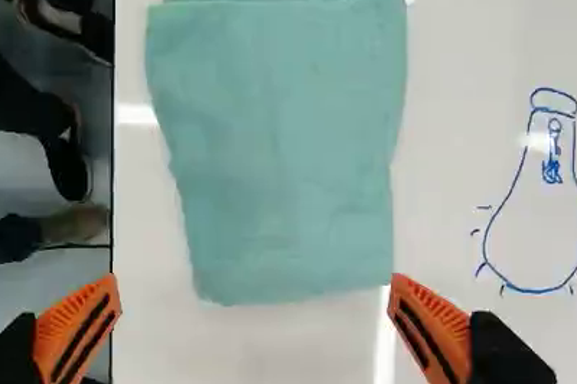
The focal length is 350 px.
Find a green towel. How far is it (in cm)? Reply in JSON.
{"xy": [274, 68], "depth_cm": 24.7}
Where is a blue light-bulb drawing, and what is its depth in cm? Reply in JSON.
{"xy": [534, 236], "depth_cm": 28.2}
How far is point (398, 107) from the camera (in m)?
0.26
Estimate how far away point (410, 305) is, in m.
0.16
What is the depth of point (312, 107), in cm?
25.2
